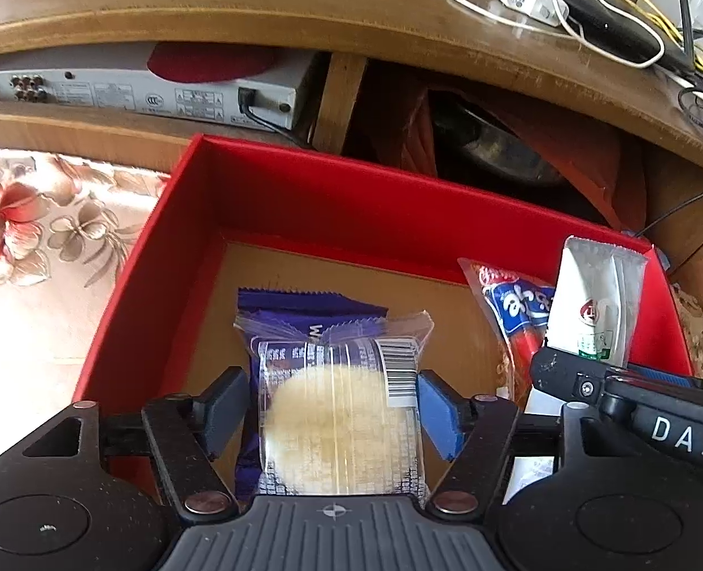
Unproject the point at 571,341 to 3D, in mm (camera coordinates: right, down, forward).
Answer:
(87, 22, 150)

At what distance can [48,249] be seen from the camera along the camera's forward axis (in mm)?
211

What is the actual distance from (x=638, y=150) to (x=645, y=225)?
0.308 feet

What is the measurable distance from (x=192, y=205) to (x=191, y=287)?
1.73 inches

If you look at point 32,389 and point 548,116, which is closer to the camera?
point 32,389

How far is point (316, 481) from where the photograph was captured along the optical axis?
132 mm

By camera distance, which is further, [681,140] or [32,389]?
[681,140]

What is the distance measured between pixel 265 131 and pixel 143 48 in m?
0.11

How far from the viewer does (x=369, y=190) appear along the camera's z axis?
8.29 inches

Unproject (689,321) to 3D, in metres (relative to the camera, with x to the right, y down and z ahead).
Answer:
(0.286, 0.031, 0.272)

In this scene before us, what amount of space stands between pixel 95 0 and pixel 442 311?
269 millimetres

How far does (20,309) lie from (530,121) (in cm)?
37.8

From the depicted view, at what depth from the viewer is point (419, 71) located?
27.7 cm

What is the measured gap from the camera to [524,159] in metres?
0.34

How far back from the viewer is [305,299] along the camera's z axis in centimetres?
21.4

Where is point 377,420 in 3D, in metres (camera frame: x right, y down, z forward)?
(0.009, 0.048, 0.145)

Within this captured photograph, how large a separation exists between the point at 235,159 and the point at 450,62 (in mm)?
118

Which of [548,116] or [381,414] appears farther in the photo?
[548,116]

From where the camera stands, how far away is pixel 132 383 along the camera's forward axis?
15.0 cm

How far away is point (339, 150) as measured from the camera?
270mm

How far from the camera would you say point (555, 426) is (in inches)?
3.71

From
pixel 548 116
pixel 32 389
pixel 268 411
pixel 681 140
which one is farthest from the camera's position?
pixel 548 116

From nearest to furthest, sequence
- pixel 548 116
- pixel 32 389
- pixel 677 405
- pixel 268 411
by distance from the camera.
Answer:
pixel 677 405 → pixel 268 411 → pixel 32 389 → pixel 548 116
